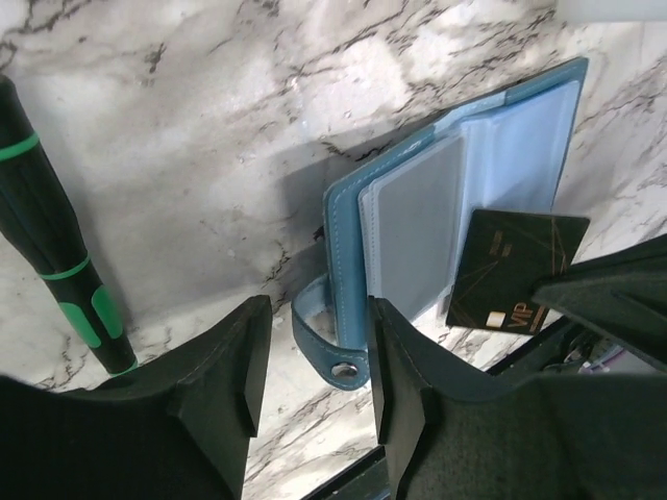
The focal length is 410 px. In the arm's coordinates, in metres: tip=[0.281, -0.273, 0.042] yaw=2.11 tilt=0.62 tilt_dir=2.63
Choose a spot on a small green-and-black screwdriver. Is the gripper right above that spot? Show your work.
Small green-and-black screwdriver: pixel (38, 218)
Where the gripper would land: (286, 271)
Gap right in the picture ≈ -0.070 m
Gap up in the picture ≈ 0.052 m
Picture right, in the arm's axes = (cos(yaw), sin(yaw)) = (cos(2.11), sin(2.11)) = (-0.513, 0.858)
Picture up, in the arm's axes = (-sin(yaw), cos(yaw)) = (-0.858, -0.513)
Move = gap right * picture right + gap up * picture up = -0.070 * (-0.513, 0.858) + 0.052 * (-0.858, -0.513) = (-0.009, -0.087) m
Target = tip + move = (0.281, -0.273) + (-0.009, -0.087) = (0.272, -0.360) m
Length of the move = sqrt((-0.009)^2 + (-0.087)^2) = 0.087 m
Lined up (within 0.02 m)? 0.087 >= 0.02, so no
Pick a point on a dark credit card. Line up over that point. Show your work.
Dark credit card: pixel (515, 249)
Where the gripper would land: (286, 271)
Gap right in the picture ≈ 0.114 m
Gap up in the picture ≈ -0.014 m, after correcting for the viewing angle (in raw pixels, the point is above the landing spot)
Picture right, in the arm's axes = (cos(yaw), sin(yaw)) = (cos(2.11), sin(2.11)) = (-0.513, 0.858)
Picture up, in the arm's axes = (-sin(yaw), cos(yaw)) = (-0.858, -0.513)
Move = gap right * picture right + gap up * picture up = 0.114 * (-0.513, 0.858) + (-0.014) * (-0.858, -0.513) = (-0.046, 0.105) m
Target = tip + move = (0.281, -0.273) + (-0.046, 0.105) = (0.235, -0.168) m
Length of the move = sqrt((-0.046)^2 + 0.105^2) = 0.115 m
Lined up before the move (within 0.02 m)? 0.115 >= 0.02, so no
